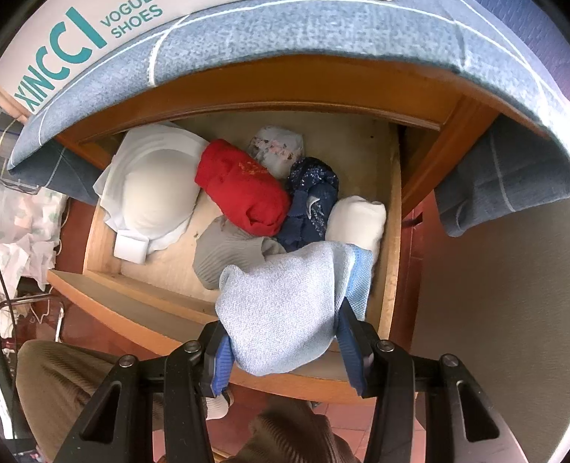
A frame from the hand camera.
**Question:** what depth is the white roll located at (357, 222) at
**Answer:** about 189mm

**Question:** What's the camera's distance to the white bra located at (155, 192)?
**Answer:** about 244mm

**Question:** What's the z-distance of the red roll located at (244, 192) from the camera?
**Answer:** about 207mm

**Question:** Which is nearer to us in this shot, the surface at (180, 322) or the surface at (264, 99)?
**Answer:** the surface at (264, 99)

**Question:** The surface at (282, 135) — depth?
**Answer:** about 248mm

